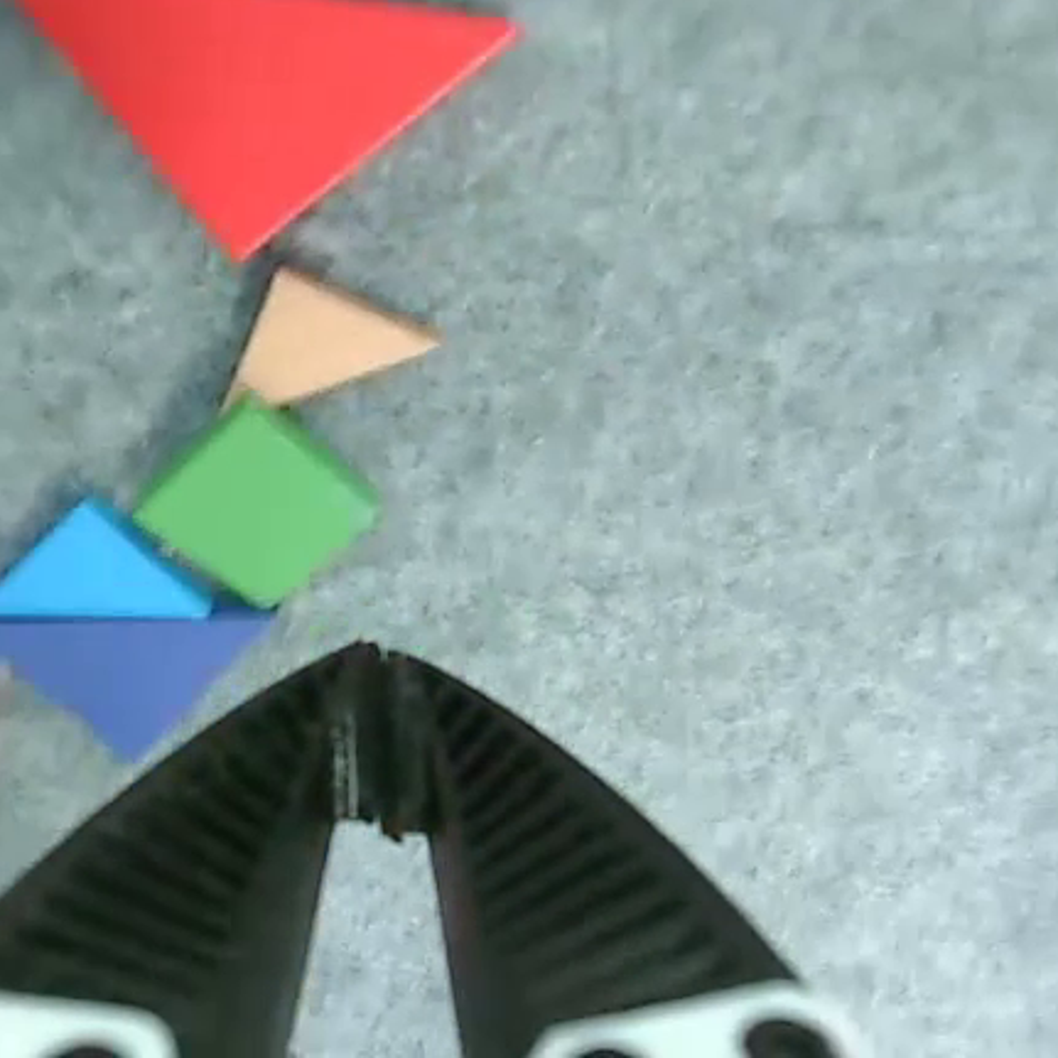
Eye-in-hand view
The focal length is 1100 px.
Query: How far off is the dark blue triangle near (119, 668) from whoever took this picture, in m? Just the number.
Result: 0.235
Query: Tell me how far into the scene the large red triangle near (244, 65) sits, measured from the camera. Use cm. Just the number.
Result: 19.9
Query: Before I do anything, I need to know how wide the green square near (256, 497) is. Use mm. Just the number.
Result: 36
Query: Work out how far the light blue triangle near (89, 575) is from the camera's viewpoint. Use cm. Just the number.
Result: 22.7
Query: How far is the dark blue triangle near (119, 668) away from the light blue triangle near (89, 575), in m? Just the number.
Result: 0.022
